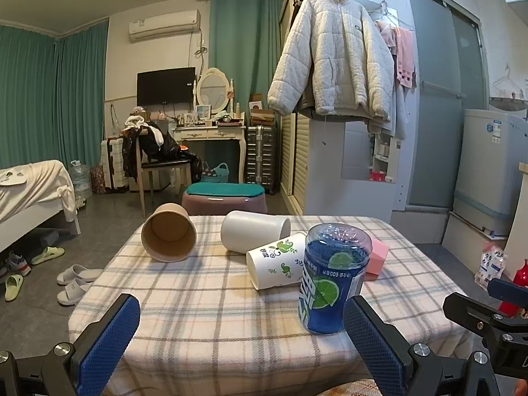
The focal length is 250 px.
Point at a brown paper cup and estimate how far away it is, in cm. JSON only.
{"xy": [168, 232], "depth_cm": 43.9}
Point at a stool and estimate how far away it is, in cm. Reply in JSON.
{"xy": [224, 196], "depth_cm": 90.9}
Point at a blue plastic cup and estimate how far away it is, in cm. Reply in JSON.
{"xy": [333, 279], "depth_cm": 22.3}
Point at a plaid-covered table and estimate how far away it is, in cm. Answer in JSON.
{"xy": [210, 313], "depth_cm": 28.5}
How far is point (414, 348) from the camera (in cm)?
6.1
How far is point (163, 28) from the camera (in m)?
2.129
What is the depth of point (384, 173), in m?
1.441
